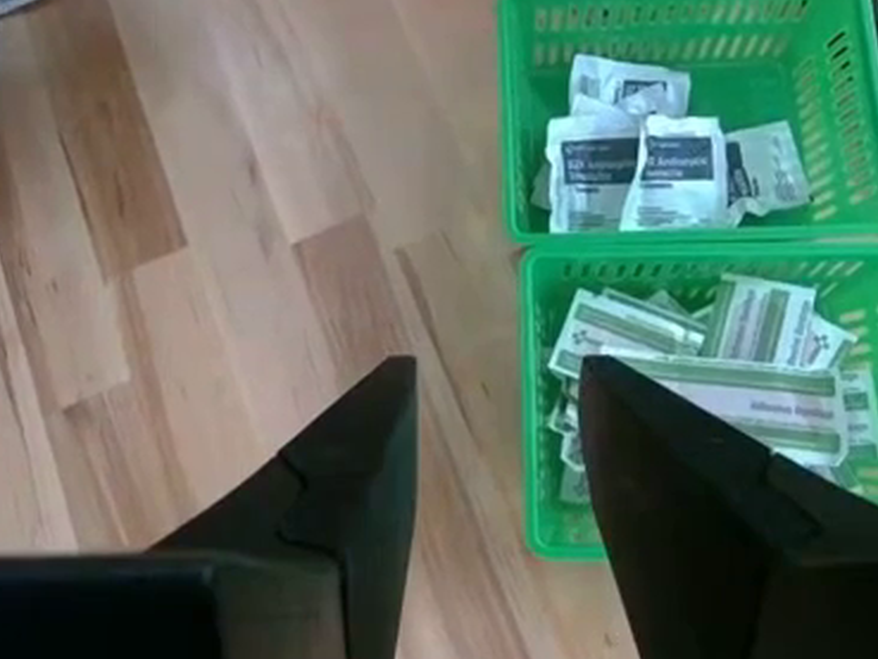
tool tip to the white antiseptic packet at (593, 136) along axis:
238 millimetres
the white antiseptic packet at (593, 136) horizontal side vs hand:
Right
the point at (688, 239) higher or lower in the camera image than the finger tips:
Higher
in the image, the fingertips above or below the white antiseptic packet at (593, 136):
Below
